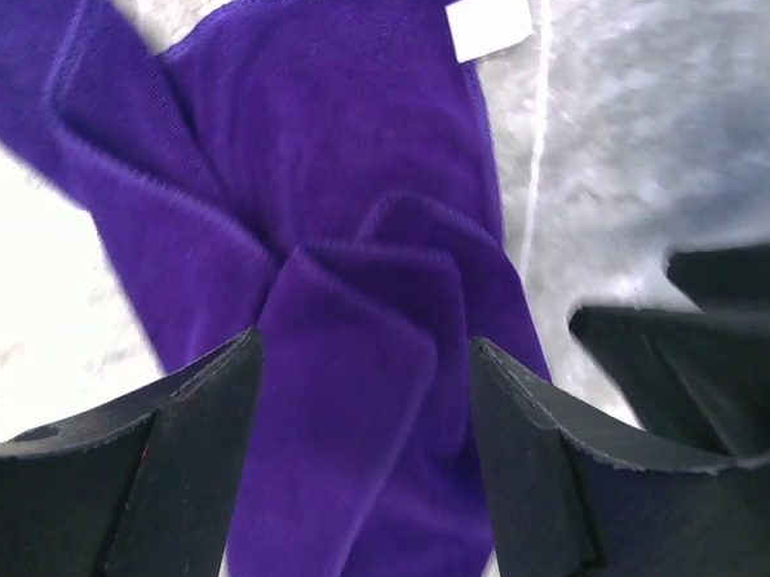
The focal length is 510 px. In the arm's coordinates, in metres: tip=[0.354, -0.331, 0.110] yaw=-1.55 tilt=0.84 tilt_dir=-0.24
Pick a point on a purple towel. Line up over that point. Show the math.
Purple towel: pixel (284, 173)
Where the gripper would land: (335, 321)
Offset right in the image ≈ -0.016 m
Offset up in the image ≈ 0.060 m
Image right, in the arm's axes = (cos(yaw), sin(yaw)) = (cos(-1.55), sin(-1.55)) = (0.021, -1.000)
Image up, in the arm's axes = (-sin(yaw), cos(yaw)) = (1.000, 0.021)
Move = offset right × image right + offset up × image up = -0.016 × (0.021, -1.000) + 0.060 × (1.000, 0.021) = (0.060, 0.017) m
Goal = tip + move = (0.354, -0.331) + (0.060, 0.017) = (0.414, -0.314) m
Length of the move = √(0.060² + 0.017²) = 0.062 m
Already lined up (within 0.02 m)? 0.062 ≥ 0.02, so no
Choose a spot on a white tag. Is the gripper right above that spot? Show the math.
White tag: pixel (491, 21)
Where the gripper would land: (335, 321)
Offset right in the image ≈ 0.071 m
Offset up in the image ≈ 0.129 m
Image right, in the arm's axes = (cos(yaw), sin(yaw)) = (cos(-1.55), sin(-1.55)) = (0.021, -1.000)
Image up, in the arm's axes = (-sin(yaw), cos(yaw)) = (1.000, 0.021)
Move = offset right × image right + offset up × image up = 0.071 × (0.021, -1.000) + 0.129 × (1.000, 0.021) = (0.130, -0.068) m
Goal = tip + move = (0.354, -0.331) + (0.130, -0.068) = (0.484, -0.399) m
Length of the move = √(0.130² + (-0.068)²) = 0.147 m
Lined up (within 0.02 m)? 0.147 ≥ 0.02, so no
